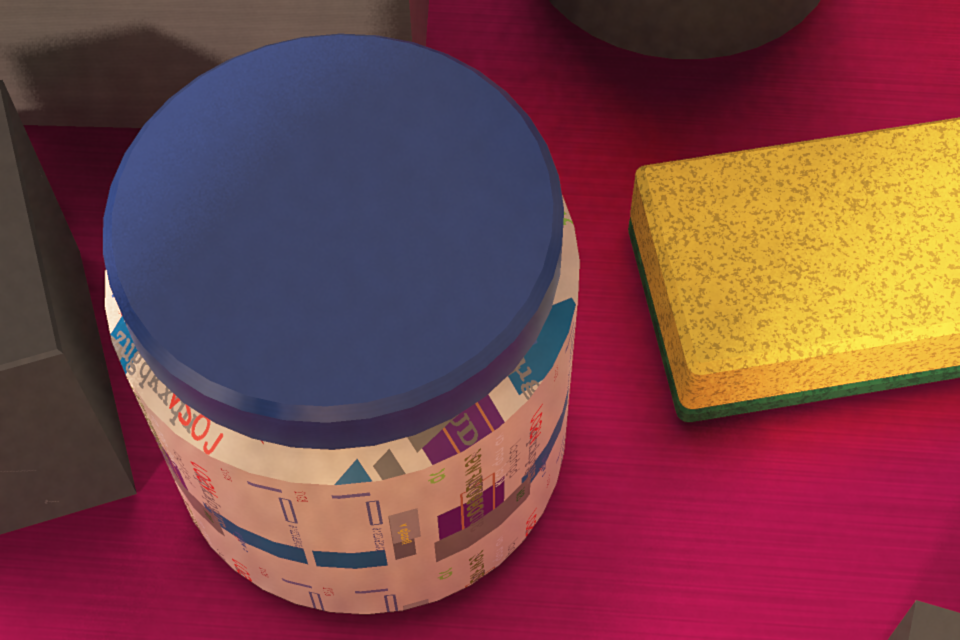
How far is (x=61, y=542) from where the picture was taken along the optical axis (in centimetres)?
34.7

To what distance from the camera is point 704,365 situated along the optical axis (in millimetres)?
338

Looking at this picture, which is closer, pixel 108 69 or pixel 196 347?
pixel 196 347

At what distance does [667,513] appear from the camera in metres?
0.349

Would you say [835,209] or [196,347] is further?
[835,209]

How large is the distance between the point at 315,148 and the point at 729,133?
15.3 centimetres

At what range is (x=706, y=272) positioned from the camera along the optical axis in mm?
348

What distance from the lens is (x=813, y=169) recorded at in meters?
0.362

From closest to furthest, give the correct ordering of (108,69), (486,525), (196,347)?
1. (196,347)
2. (486,525)
3. (108,69)

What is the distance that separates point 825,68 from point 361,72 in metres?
0.167

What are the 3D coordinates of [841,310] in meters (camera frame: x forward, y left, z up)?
(0.343, -0.080, 0.002)

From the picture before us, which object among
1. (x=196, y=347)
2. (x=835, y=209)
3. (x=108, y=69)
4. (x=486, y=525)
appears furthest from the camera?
(x=108, y=69)

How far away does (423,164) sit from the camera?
0.917 ft

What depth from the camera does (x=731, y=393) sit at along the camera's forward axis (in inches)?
13.75

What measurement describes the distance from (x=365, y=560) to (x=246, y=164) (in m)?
0.082

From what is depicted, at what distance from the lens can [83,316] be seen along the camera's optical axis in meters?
0.348

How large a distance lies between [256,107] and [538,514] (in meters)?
0.112

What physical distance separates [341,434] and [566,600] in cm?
9.9

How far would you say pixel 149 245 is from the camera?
0.272 metres

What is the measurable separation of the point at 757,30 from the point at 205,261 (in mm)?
195

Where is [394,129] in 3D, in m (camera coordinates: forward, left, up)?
(0.283, 0.016, 0.035)

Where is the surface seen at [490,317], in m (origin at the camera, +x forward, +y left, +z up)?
(0.264, -0.002, 0.000)
